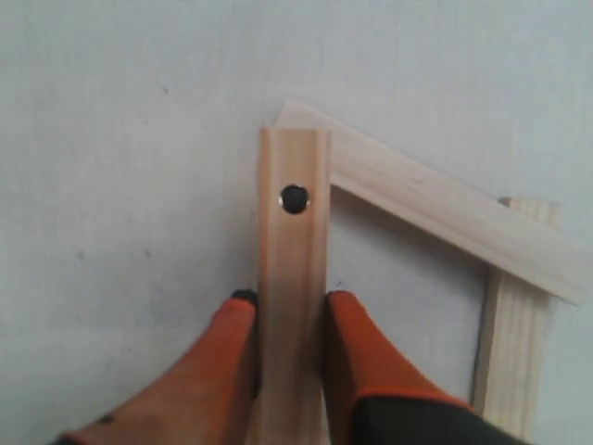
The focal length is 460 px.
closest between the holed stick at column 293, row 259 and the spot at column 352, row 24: The holed stick at column 293, row 259.
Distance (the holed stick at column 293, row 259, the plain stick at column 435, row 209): 6.2 cm.
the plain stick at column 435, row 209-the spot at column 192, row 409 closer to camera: The spot at column 192, row 409.
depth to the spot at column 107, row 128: 13.3 cm.
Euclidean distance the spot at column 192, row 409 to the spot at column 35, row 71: 10.8 cm.
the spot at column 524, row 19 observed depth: 15.3 cm.
